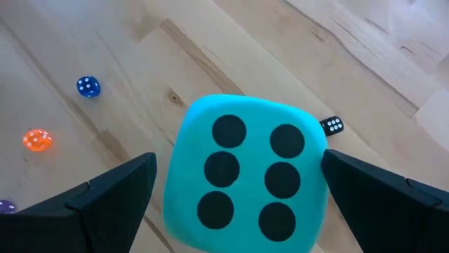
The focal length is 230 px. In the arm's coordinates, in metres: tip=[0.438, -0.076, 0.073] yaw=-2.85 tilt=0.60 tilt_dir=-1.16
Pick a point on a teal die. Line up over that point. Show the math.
Teal die: at (245, 175)
Spot straight below the gripper: (245, 164)
Error right in the image: about 0.000 m
Error up in the image: about -0.005 m
Image right, in the arm's axes = (cos(yaw), sin(yaw)) = (cos(-2.85), sin(-2.85)) = (-0.958, -0.287)
Image up, in the arm's axes = (-sin(yaw), cos(yaw)) = (0.287, -0.958)
Move = error right * image right + error up * image up = 0.000 * (-0.958, -0.287) + (-0.005) * (0.287, -0.958) = (-0.001, 0.005) m
Goal = tip + move = (0.438, -0.076) + (-0.001, 0.005) = (0.437, -0.071) m
Distance to move = sqrt((-0.001)^2 + 0.005^2) = 0.005 m
Already lined up (within 0.02 m)? 0.005 < 0.02, so yes
